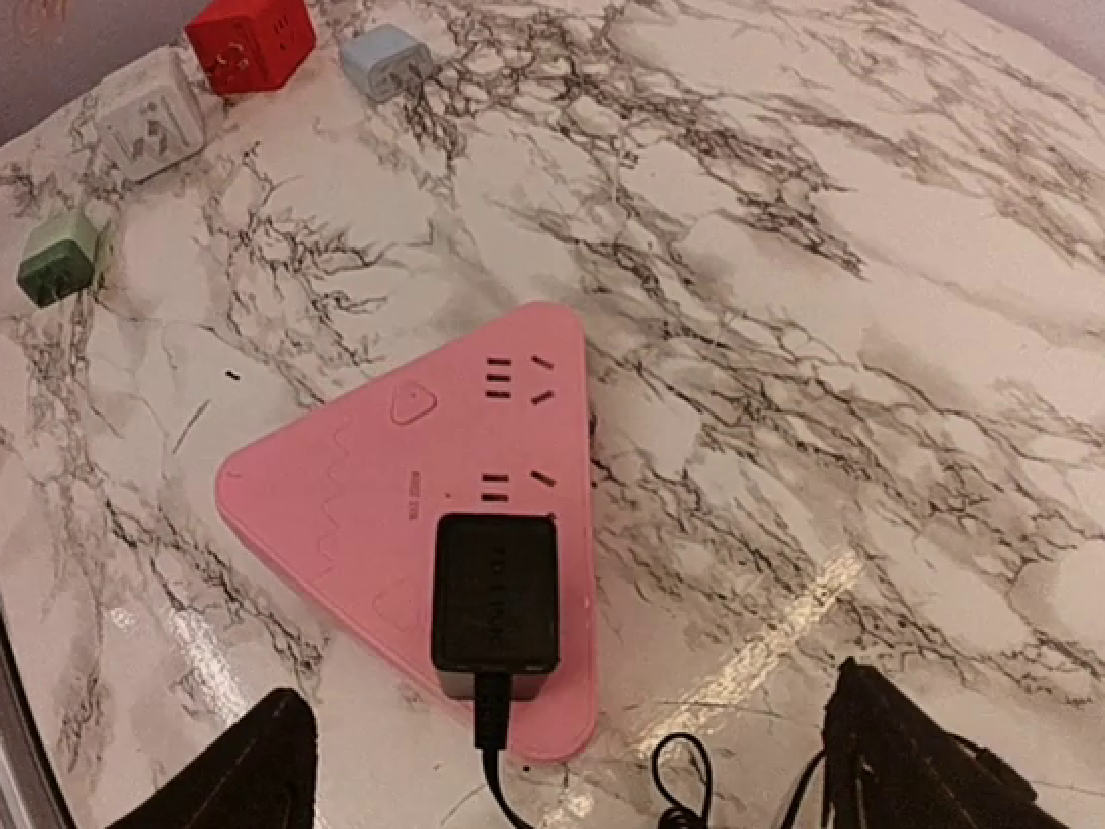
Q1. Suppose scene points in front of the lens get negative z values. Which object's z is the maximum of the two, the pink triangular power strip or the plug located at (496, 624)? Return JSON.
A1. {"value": "the plug"}

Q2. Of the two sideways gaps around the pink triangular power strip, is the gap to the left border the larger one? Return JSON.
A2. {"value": "no"}

